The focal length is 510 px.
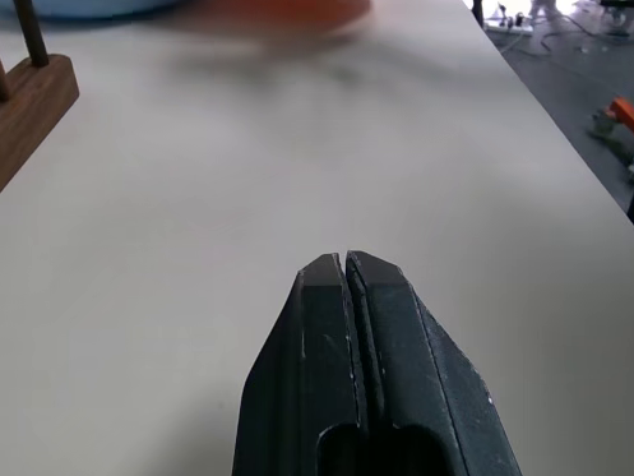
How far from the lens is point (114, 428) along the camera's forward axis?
0.392 ft

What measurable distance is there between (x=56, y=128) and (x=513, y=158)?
0.685 feet

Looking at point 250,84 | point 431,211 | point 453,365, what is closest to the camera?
point 453,365

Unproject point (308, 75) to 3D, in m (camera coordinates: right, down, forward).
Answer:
(-0.005, -0.092, 0.281)

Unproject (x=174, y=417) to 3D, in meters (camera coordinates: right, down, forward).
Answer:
(-0.035, 0.044, 0.122)

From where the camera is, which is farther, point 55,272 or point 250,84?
point 250,84

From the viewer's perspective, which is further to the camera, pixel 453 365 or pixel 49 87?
pixel 49 87

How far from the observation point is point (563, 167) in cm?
22.6

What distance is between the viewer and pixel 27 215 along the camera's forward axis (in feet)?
0.578

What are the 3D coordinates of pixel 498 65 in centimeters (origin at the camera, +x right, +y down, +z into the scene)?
(11.2, -10.7, 31.2)

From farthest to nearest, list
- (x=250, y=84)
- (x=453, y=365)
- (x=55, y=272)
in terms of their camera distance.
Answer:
(x=250, y=84) → (x=55, y=272) → (x=453, y=365)

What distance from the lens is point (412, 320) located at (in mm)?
73

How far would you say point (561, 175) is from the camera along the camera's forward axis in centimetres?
22.1

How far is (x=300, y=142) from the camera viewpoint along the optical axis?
0.226 meters

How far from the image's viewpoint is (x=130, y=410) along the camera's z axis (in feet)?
0.404

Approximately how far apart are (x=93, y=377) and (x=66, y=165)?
0.108 meters

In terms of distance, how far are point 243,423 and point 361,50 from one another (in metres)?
0.293

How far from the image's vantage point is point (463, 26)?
370mm

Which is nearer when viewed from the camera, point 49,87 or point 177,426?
point 177,426

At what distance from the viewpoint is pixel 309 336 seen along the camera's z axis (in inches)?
2.74

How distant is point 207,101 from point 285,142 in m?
0.056

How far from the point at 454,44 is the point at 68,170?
0.856 ft

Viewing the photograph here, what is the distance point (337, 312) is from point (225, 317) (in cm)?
8.1
